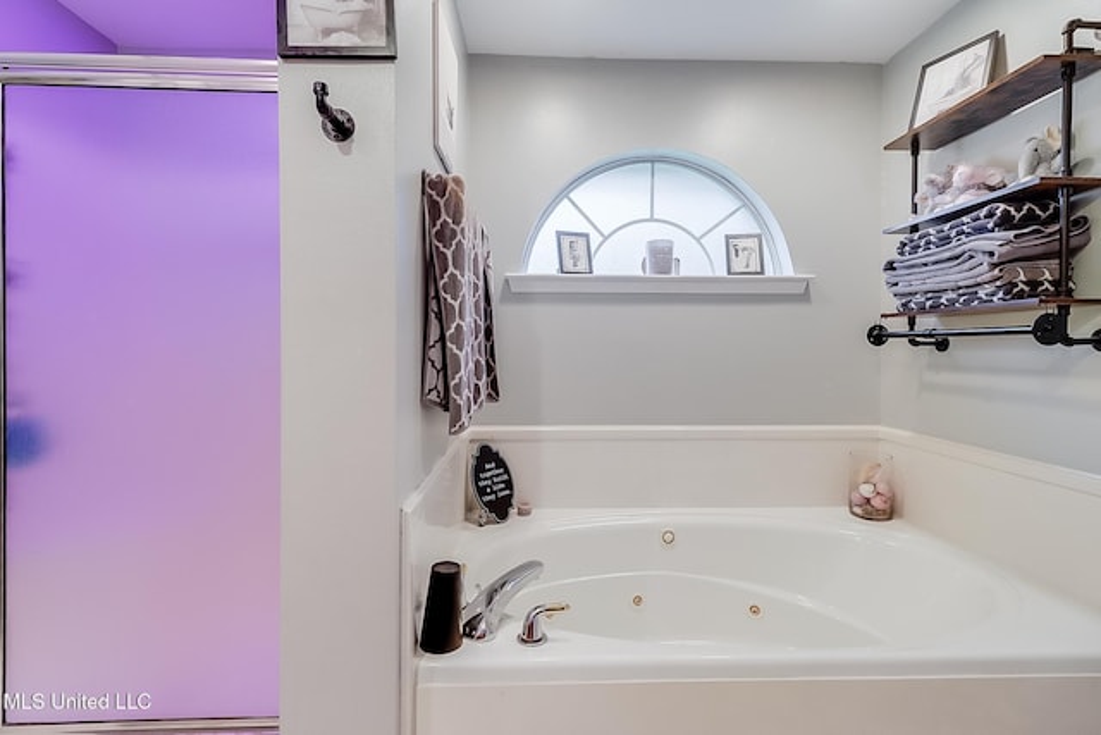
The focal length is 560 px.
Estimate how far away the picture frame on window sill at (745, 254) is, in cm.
226.2
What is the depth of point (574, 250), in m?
2.23
